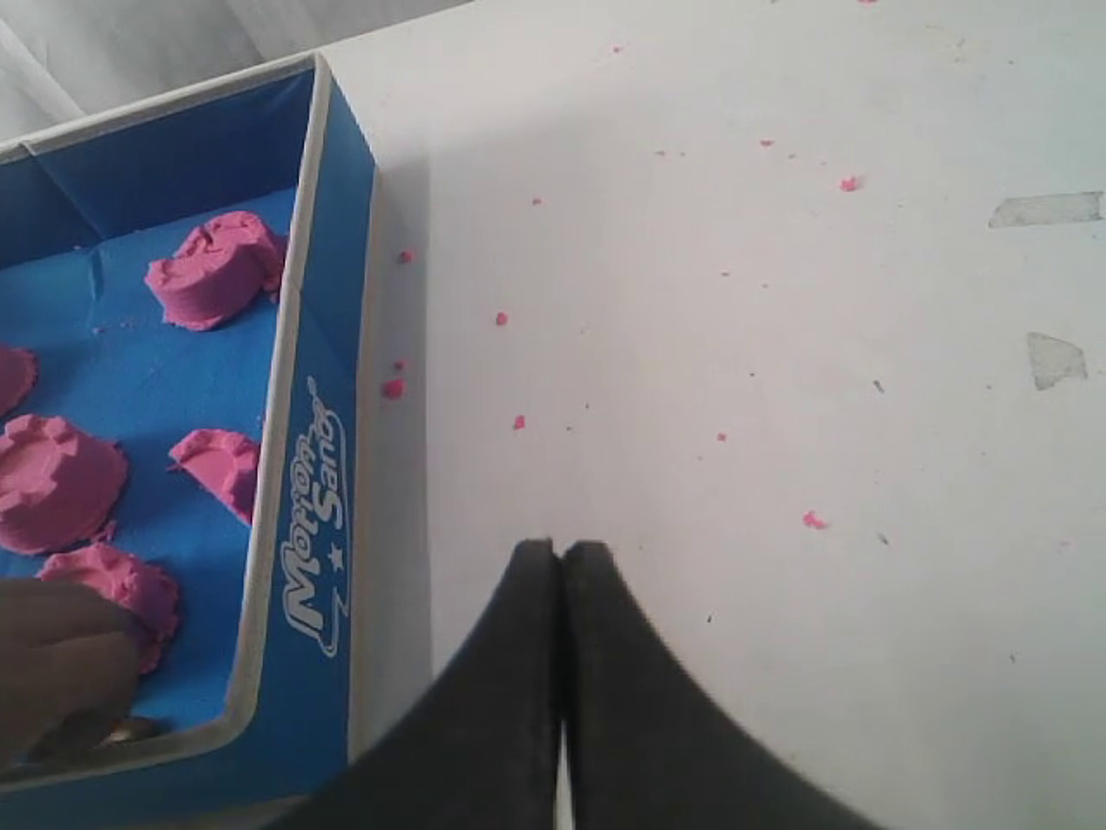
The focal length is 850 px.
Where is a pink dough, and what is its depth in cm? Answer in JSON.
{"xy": [116, 574], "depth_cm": 36.9}
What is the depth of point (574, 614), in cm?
9.3
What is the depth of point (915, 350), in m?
0.390
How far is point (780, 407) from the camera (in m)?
0.388
